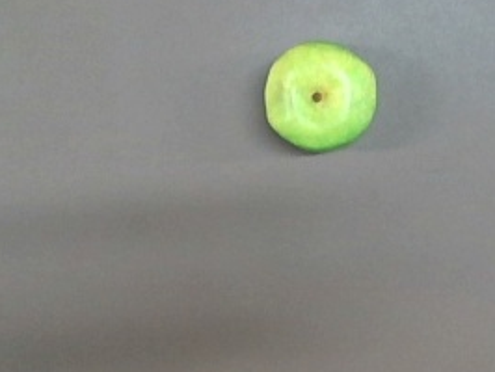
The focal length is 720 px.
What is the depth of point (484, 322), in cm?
58.2
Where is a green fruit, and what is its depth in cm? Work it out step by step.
Pixel: (322, 90)
Edge pixels: (265, 97), (376, 97)
Apparent size = 376 - 265 = 111 px
Real size: about 7.5 cm
Distance = focal length * real size / apparent size = 720 * 7.5 / 111 = 48.6 cm
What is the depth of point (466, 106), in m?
0.543
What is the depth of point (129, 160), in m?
0.565
